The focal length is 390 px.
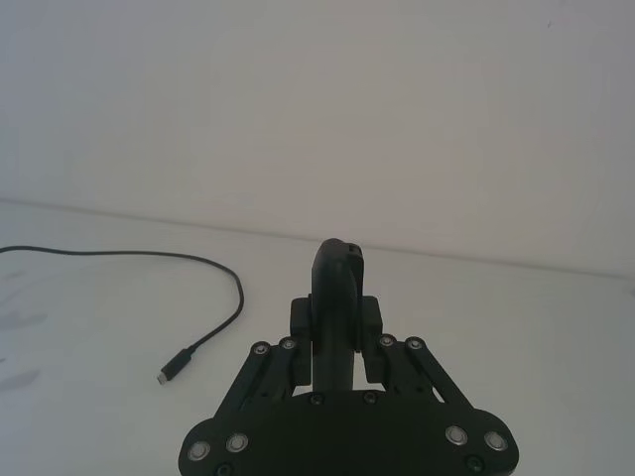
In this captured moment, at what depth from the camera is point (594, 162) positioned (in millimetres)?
482

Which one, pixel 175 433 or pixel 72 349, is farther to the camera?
pixel 72 349

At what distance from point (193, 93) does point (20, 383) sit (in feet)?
1.327

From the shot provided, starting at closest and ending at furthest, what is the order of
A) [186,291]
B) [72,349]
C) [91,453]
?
[91,453]
[72,349]
[186,291]

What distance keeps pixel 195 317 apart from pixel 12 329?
0.179 m

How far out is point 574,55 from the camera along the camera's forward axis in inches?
17.28

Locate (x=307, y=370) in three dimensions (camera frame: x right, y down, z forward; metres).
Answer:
(-0.005, 0.051, 0.151)

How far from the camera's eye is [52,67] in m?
0.577

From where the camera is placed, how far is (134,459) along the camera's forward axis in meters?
0.252

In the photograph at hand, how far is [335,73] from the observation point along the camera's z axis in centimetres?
49.7

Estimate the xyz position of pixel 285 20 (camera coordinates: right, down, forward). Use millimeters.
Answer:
(-43, -271, 482)

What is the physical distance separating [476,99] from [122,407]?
1.611 feet

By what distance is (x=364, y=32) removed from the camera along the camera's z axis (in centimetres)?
47.0

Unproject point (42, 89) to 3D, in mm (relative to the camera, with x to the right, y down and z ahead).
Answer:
(-429, -230, 598)

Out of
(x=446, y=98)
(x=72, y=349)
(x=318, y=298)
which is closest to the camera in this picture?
(x=318, y=298)

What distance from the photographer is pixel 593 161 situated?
1.581ft

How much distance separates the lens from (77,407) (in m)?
0.290

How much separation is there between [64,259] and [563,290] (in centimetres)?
62.7

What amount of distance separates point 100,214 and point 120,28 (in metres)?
0.287

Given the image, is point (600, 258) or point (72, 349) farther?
point (600, 258)

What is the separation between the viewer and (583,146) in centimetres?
47.7

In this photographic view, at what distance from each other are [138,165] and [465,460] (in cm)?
64.5

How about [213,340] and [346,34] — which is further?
[346,34]
